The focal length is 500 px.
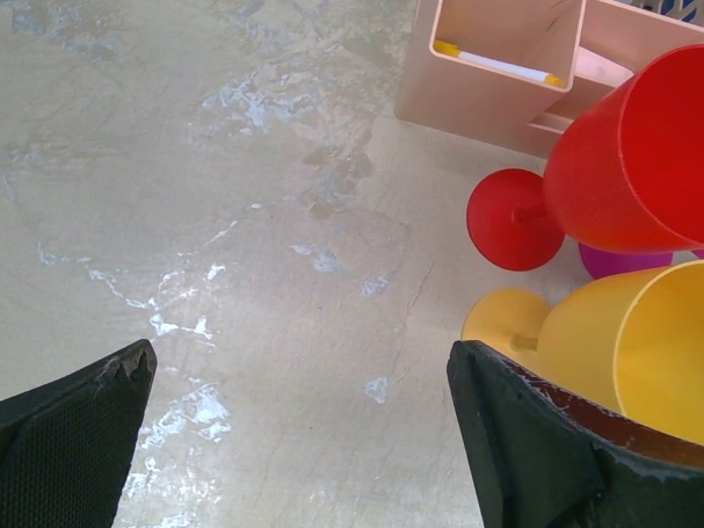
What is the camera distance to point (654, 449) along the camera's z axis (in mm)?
74

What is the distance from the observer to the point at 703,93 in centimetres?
21.9

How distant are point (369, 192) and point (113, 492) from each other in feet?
0.866

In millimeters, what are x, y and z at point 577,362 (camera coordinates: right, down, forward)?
(91, 40, 204)

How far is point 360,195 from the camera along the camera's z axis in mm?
348

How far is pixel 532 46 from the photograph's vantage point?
1.104ft

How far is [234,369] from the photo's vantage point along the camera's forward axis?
0.323 metres

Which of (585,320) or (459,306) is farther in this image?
(459,306)

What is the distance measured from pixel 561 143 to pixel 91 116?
293 mm

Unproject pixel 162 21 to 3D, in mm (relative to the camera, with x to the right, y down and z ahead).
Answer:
(-132, -169, 344)

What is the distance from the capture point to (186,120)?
33.8 centimetres

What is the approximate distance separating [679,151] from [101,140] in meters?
0.338

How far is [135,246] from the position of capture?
32.3 centimetres

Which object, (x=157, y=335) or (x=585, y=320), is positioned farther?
(x=157, y=335)

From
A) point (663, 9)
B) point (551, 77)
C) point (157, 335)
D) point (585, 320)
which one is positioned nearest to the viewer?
point (585, 320)

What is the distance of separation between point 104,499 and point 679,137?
274 millimetres

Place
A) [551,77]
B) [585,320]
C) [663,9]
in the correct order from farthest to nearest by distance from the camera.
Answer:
[663,9] → [551,77] → [585,320]

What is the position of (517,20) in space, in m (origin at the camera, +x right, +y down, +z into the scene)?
(0.105, -0.154, 0.318)

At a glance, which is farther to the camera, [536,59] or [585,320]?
[536,59]

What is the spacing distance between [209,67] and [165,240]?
125mm

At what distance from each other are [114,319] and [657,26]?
1.246ft

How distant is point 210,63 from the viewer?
1.130 feet

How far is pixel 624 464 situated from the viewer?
71 mm
